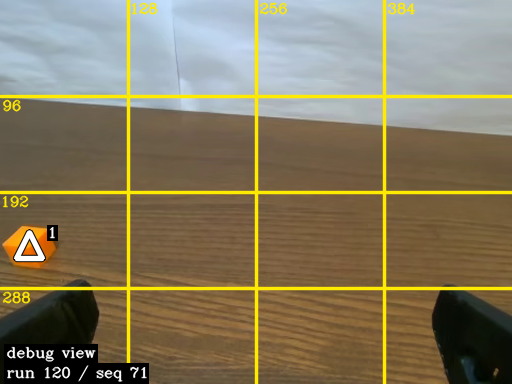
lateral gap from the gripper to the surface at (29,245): Left by 8.4 inches.
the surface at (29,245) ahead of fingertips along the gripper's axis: 6.9 inches.
